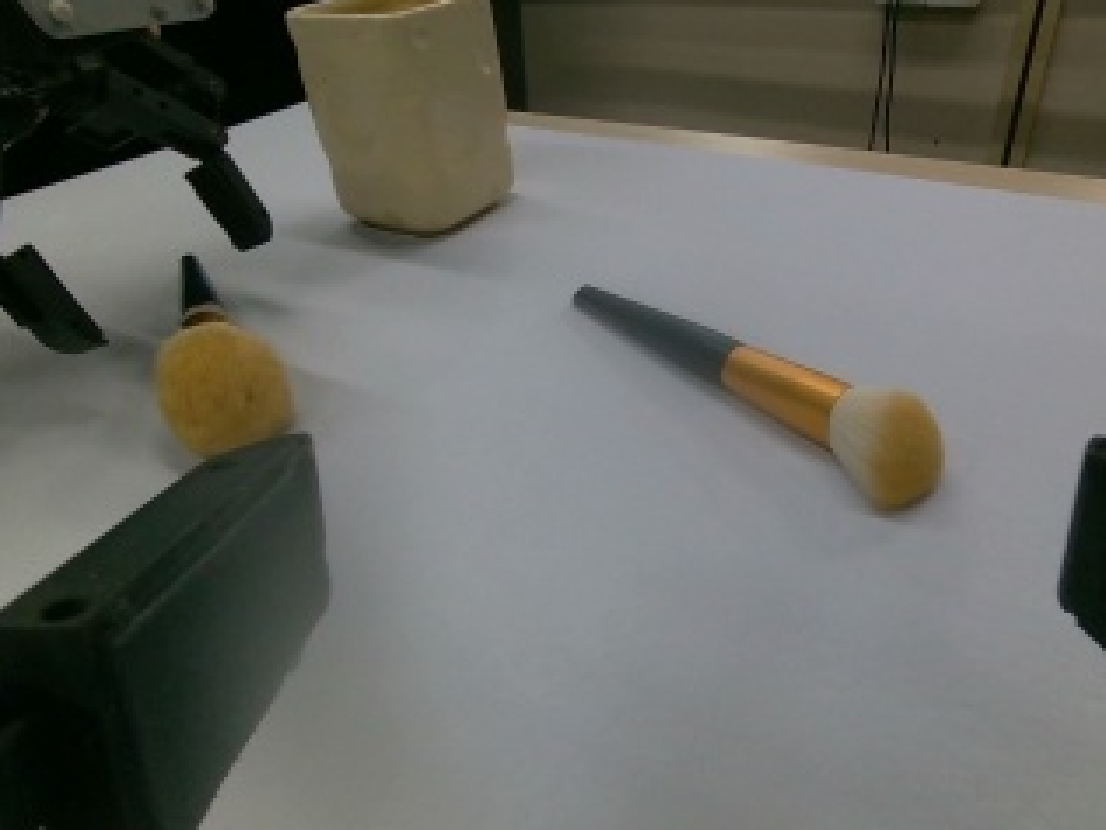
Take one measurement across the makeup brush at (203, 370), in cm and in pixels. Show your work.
Physical span ≈ 3.5 cm
Opposite edges: (161, 406), (246, 334)
Span in pixels = √((246 − 161)² + (406 − 334)²) = 111 px
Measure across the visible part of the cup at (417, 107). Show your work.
Physical span ≈ 9.7 cm
Opposite edges: (318, 132), (502, 86)
Span in pixels = √((502 − 318)² + (132 − 86)²) = 190 px
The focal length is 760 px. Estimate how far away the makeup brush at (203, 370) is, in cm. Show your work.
Distance from the camera = focal length × physical span ÷ span in pixels = 760 × 3.5 ÷ 111 = 24.0 cm
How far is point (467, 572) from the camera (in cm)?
21.1
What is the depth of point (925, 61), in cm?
133.9
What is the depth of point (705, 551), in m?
0.211
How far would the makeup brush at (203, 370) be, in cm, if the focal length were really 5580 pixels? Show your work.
Distance from the camera = focal length × physical span ÷ span in pixels = 5580 × 3.5 ÷ 111 = 175.9 cm
